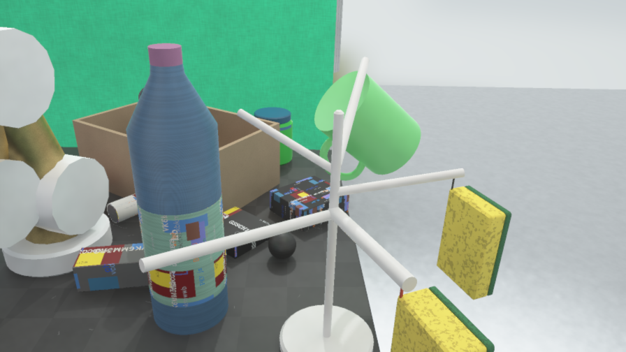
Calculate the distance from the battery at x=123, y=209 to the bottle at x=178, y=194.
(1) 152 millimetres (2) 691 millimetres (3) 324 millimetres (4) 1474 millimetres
3
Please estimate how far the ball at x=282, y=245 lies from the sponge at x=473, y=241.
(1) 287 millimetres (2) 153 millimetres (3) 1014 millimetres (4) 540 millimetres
1
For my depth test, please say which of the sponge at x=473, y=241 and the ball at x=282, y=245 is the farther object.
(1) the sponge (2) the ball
2
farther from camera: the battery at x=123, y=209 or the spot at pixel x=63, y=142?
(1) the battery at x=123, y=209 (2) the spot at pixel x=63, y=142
2
